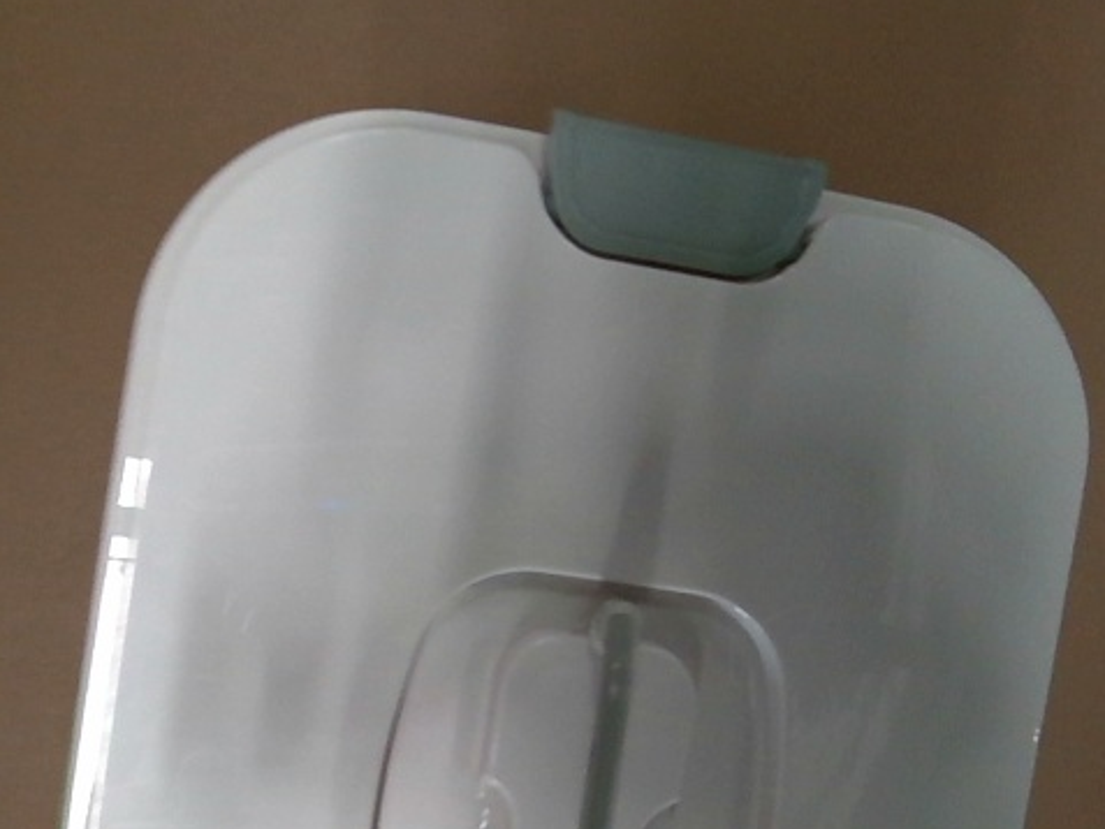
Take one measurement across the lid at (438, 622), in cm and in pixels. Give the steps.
Physical size: about 23.7 cm
Edge pixels: (100, 576), (1043, 705)
Size in the image = sqrt((1043 - 100)^2 + (705 - 576)^2) = 952 px
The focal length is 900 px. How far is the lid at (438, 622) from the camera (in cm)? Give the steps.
Distance from the camera = focal length * physical size / size in the image = 900 * 23.7 / 952 = 22.4 cm
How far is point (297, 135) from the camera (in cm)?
20.4
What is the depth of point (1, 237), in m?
0.338
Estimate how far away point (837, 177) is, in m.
0.360
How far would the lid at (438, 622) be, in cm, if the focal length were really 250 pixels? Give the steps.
Distance from the camera = focal length * physical size / size in the image = 250 * 23.7 / 952 = 6.2 cm
